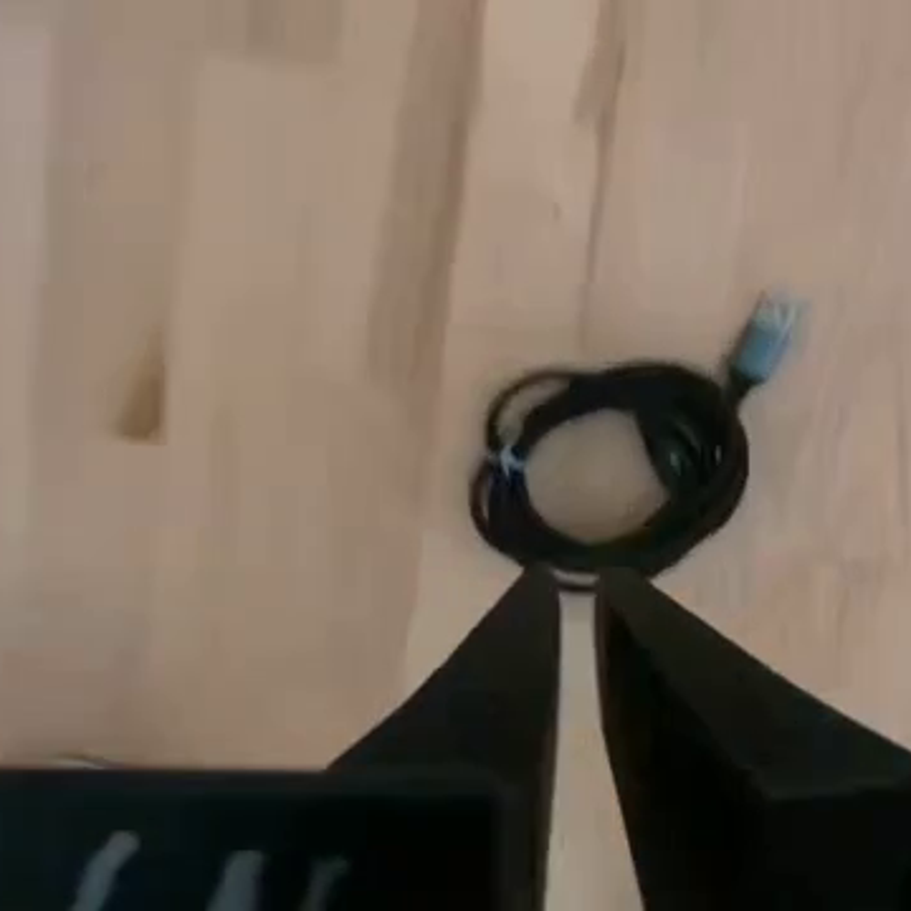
<question>To grab the silver plug at <765, 340>, do I steer left or right?</question>
<answer>For the silver plug at <765, 340>, it's right.</answer>
<question>Depth estimate for the silver plug at <765, 340>, please. Measure in centimeters.</question>
<answer>26.5 cm from the camera.</answer>
